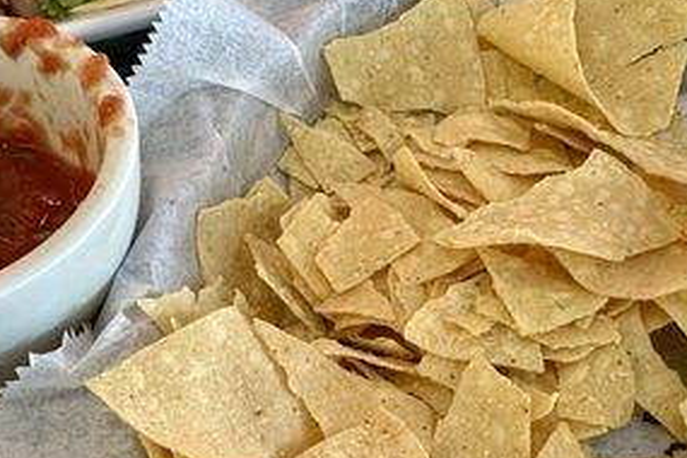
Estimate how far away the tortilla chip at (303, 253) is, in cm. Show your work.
Opposite edges: (323, 193), (313, 297)
True size ≈ 2.8 cm
Apparent size = √((323 − 313)² + (297 − 193)²) = 104 px
Focal length ≈ 1160 px
Depth = focal length × true size / apparent size = 1160 × 2.8 / 104 = 31.2 cm
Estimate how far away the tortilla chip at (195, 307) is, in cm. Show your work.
Opposite edges: (154, 326), (235, 292)
True size ≈ 2.1 cm
Apparent size = √((235 − 154)² + (326 − 292)²) = 88 px
Depth = focal length × true size / apparent size = 1160 × 2.1 / 88 = 27.7 cm
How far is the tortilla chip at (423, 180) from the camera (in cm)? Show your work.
Opposite edges: (397, 149), (461, 217)
True size ≈ 2.7 cm
Apparent size = √((461 − 397)² + (217 − 149)²) = 93 px
Depth = focal length × true size / apparent size = 1160 × 2.7 / 93 = 33.7 cm
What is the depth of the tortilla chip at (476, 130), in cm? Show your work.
Opposite edges: (435, 128), (530, 132)
True size ≈ 2.8 cm
Apparent size = √((530 − 435)² + (132 − 128)²) = 95 px
Depth = focal length × true size / apparent size = 1160 × 2.8 / 95 = 34.2 cm
